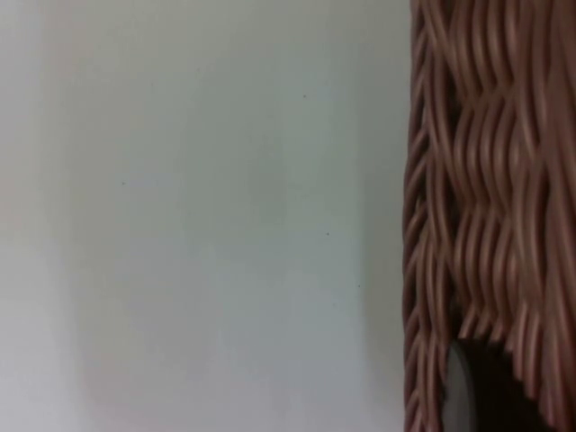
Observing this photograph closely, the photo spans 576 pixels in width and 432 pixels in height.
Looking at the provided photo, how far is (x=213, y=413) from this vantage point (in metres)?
0.252

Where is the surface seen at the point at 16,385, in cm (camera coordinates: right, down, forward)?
(-10.6, 6.2, 21.6)

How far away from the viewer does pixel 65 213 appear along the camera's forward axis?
218 mm

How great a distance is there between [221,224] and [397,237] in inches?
3.79

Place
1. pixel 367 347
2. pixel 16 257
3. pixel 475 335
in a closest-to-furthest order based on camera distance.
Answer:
pixel 475 335 < pixel 16 257 < pixel 367 347

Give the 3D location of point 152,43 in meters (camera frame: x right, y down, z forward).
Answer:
(-0.057, -0.074, 0.227)

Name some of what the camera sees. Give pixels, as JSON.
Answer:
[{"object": "woven wall", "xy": [486, 180]}]

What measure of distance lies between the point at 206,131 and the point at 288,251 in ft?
0.221

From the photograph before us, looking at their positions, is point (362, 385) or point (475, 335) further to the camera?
point (362, 385)

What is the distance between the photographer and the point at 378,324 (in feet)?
0.945

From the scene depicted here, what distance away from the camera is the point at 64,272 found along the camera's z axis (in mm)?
220

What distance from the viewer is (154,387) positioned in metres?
0.239

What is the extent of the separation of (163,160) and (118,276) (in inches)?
2.03

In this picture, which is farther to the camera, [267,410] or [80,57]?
[267,410]

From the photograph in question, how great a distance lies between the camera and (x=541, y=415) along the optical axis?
11.2 cm

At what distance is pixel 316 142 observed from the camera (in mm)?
262

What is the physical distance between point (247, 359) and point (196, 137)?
104 millimetres

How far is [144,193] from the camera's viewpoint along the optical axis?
0.230m
